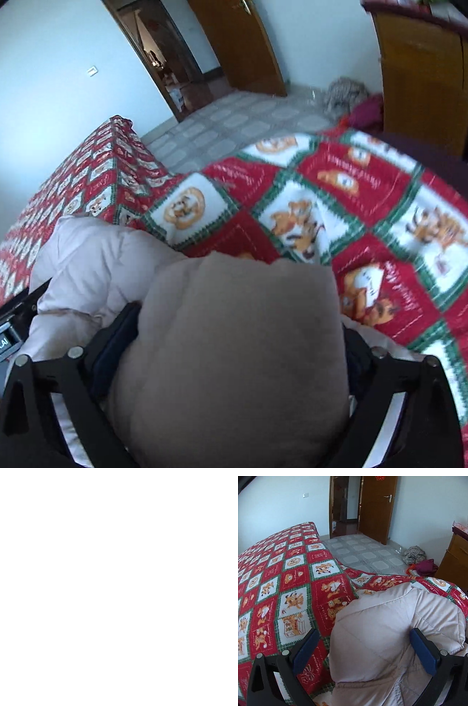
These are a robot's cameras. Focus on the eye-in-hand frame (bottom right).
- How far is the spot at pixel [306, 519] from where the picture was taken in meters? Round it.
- 1.5 meters
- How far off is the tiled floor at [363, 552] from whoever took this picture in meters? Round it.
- 1.6 meters
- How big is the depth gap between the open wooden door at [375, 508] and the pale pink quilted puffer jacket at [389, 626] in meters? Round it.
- 1.5 meters
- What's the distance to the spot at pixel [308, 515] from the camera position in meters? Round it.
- 1.5 meters
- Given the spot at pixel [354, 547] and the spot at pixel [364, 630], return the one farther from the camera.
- the spot at pixel [354, 547]
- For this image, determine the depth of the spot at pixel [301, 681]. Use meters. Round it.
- 0.1 meters
